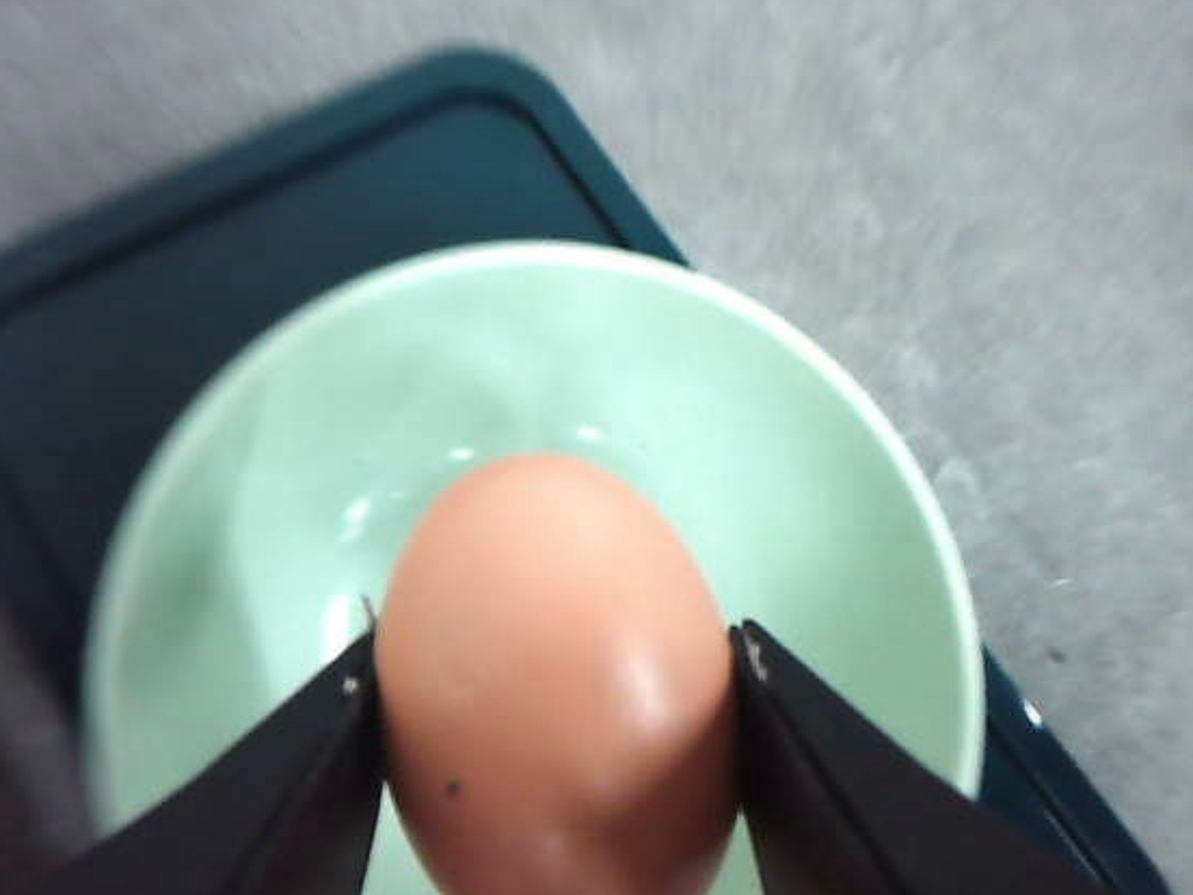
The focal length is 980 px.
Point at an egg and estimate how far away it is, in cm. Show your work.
Pixel: (554, 669)
Edges: (383, 705), (731, 689)
Size in the image = √((731 - 383)² + (705 - 689)²) = 348 px
True size ≈ 3.7 cm
Depth = focal length × true size / size in the image = 980 × 3.7 / 348 = 10.4 cm
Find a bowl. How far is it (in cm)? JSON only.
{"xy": [275, 506], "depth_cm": 17.6}
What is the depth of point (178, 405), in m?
0.214
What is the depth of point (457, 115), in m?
0.248
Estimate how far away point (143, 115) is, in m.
0.240
